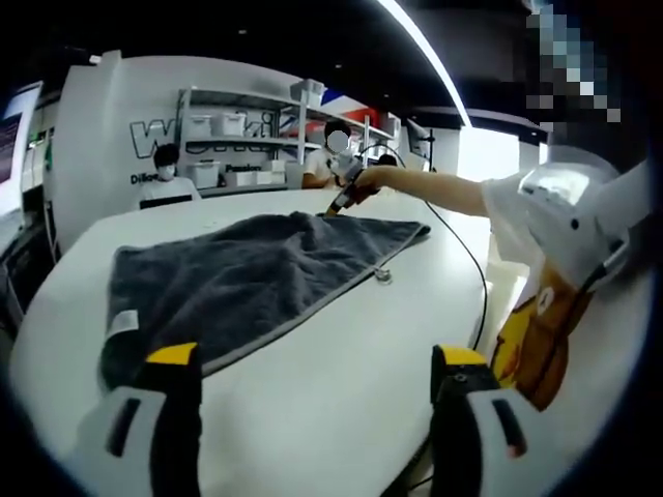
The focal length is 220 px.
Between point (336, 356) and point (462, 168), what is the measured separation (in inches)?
236.09

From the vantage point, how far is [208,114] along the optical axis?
2.070 metres

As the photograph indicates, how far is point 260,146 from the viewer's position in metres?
2.619

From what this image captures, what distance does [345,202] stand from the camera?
541 millimetres

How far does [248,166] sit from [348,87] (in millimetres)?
2819

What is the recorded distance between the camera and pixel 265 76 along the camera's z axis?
2448 mm

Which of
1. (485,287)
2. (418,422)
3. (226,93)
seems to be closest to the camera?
(418,422)

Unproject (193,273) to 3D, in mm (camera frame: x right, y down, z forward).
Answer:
(-179, 34, 253)

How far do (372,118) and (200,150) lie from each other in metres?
3.951

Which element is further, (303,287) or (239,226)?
(239,226)

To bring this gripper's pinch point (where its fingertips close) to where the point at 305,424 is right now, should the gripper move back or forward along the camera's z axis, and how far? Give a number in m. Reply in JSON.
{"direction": "back", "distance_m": 0.019}

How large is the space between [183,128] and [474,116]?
583.0 cm

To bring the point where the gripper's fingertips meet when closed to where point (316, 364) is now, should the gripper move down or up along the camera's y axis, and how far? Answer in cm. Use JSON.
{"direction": "down", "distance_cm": 4.3}

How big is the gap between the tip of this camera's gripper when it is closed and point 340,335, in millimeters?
77

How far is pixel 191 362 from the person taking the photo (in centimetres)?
7.8

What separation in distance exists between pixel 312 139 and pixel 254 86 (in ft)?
4.162

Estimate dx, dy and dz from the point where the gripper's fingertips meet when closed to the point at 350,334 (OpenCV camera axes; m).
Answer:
(0.025, 0.031, 0.070)

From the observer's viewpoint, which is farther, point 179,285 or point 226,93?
point 226,93

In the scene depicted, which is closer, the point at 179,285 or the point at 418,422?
the point at 418,422

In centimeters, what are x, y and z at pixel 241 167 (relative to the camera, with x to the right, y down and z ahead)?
(-107.2, -103.1, 248.2)

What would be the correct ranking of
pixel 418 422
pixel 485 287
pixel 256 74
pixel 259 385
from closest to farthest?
pixel 418 422, pixel 259 385, pixel 485 287, pixel 256 74

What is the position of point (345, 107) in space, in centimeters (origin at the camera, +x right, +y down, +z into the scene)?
(39.2, -291.2, 379.6)

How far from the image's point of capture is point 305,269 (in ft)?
0.936

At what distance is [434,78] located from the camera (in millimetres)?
2758

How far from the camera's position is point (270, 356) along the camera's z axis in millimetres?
161

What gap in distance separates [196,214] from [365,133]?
3949 millimetres

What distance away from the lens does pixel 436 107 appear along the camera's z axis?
399.6cm
